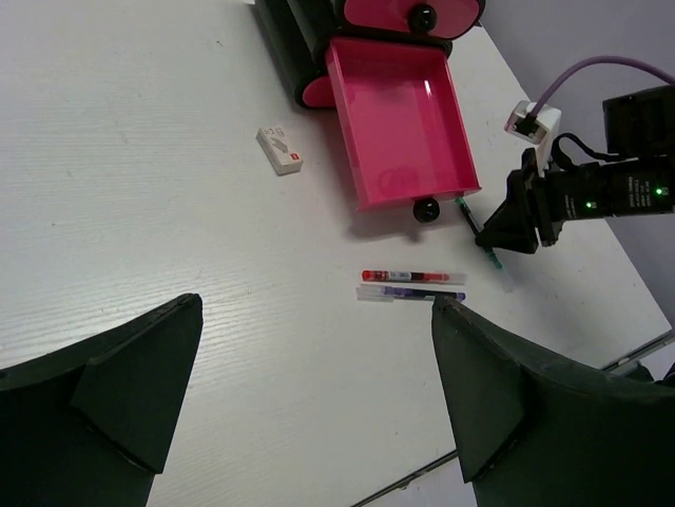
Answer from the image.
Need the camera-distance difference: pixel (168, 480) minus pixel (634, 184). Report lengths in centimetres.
Roughly -9.0 cm
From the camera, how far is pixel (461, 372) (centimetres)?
Roughly 11.4 cm
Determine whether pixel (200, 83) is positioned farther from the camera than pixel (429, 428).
Yep
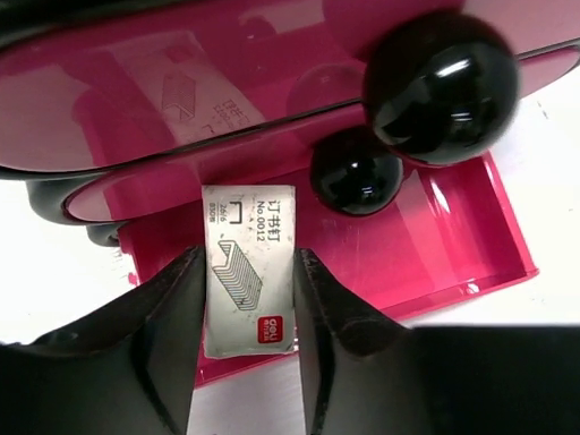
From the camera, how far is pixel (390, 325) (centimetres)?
Roughly 8.3 cm
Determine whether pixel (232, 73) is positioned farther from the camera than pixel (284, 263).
Nope
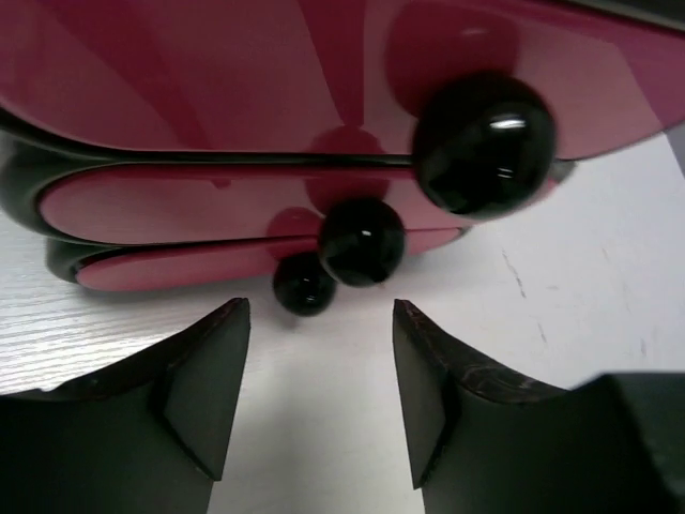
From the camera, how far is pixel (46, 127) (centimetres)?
Roughly 8.0 cm
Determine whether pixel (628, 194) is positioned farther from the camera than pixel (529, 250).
Yep
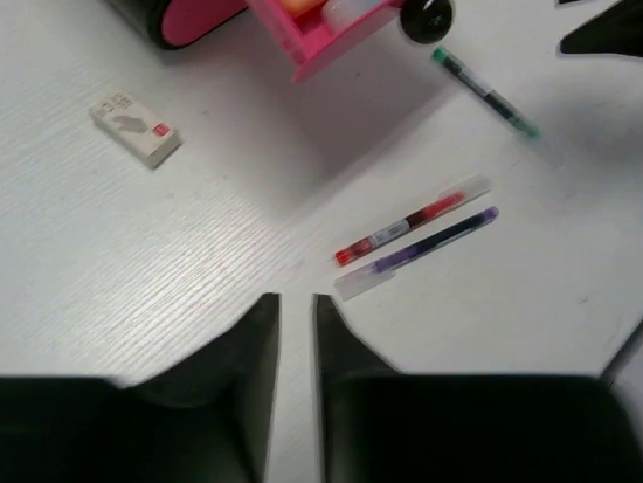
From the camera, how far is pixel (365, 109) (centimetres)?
Roughly 37.2 cm
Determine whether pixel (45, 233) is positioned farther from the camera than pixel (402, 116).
Nope
